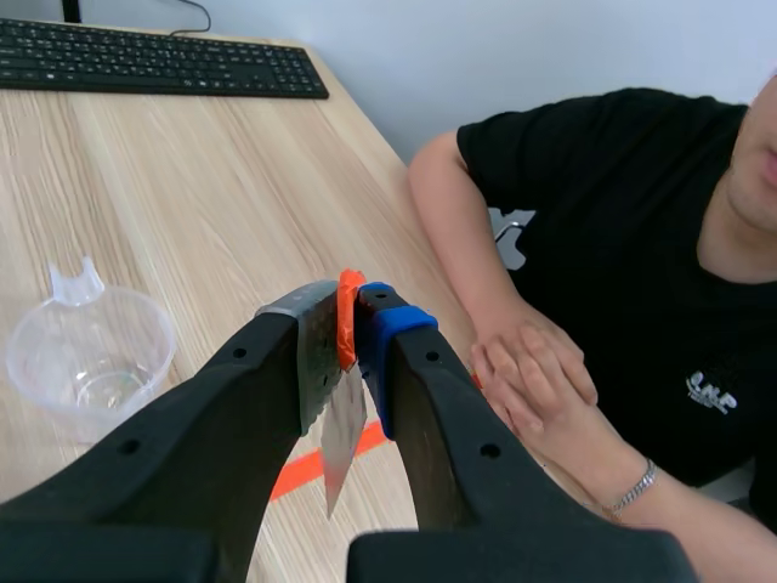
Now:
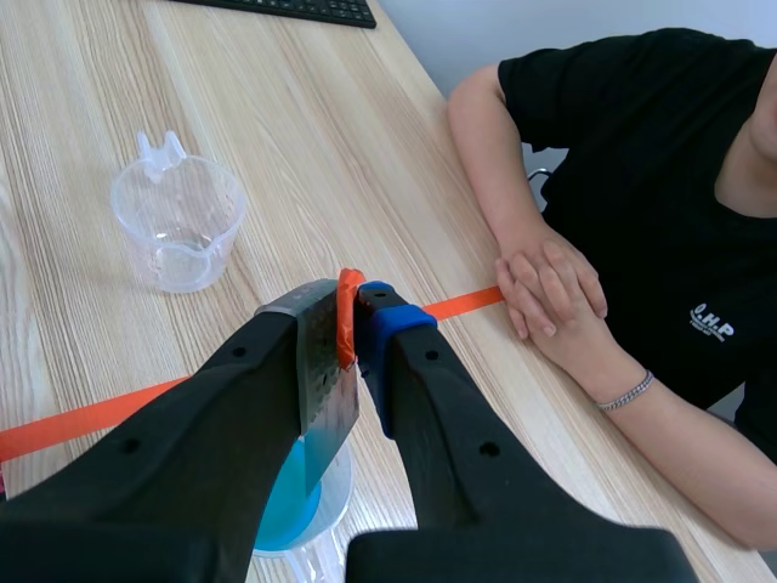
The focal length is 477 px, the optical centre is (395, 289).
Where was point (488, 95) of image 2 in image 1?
[449, 164]
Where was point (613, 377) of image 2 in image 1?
[613, 471]
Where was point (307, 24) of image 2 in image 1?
[255, 102]
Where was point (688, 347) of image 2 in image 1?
[689, 420]
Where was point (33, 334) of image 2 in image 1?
out of view
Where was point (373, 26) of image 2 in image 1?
[325, 96]
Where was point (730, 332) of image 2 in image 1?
[732, 404]
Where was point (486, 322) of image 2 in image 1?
hidden
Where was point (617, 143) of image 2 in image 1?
[588, 209]
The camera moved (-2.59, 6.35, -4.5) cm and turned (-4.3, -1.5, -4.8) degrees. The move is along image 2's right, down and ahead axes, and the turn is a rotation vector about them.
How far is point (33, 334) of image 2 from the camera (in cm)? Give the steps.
Match in image 1: out of view, so can't triangulate
Estimated depth ≈ 34.6 cm
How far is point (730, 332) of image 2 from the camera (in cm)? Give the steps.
Match in image 1: (732, 404)
Lens distortion: small
Corrected for the turn = (732, 404) rotated by (4.3, 1.5, 4.8) degrees = (736, 397)
Parallax in y = 397 - 332 = 65 px
Pixels from centre = 397 - 289 = 108 px
Depth = (focal length * move down - pixels from centre * move ahead) / parallax = (477 * 6.35 - 108 * (-4.5)) / 65 = (3028.95 - (-486)) / 65 = 3514.95 / 65 = 54.1 cm
